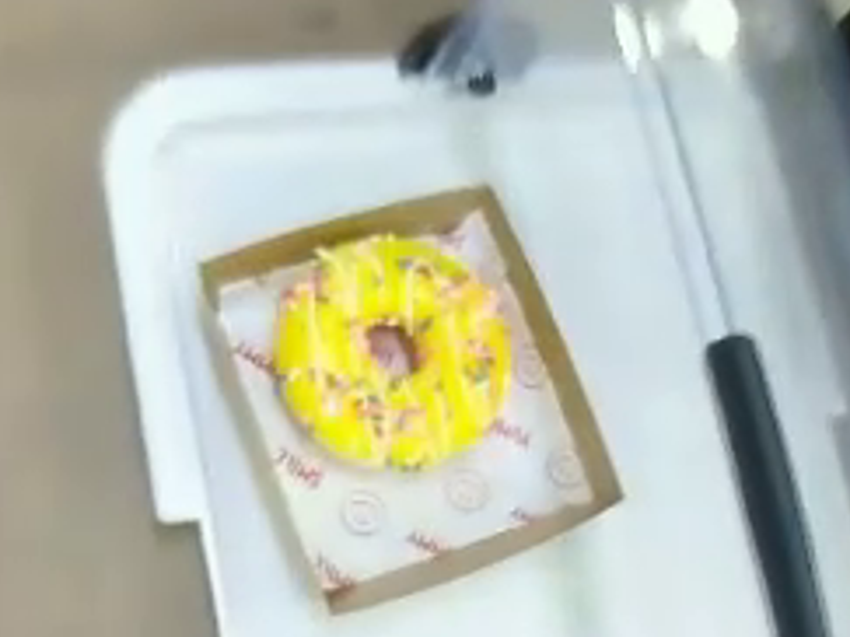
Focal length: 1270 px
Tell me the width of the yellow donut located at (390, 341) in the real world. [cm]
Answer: 9.0
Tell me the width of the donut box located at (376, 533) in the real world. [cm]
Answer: 13.2
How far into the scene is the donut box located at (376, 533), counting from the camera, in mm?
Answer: 486
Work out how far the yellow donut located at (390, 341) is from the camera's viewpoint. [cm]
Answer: 49.1
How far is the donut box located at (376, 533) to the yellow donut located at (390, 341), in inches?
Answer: 2.9
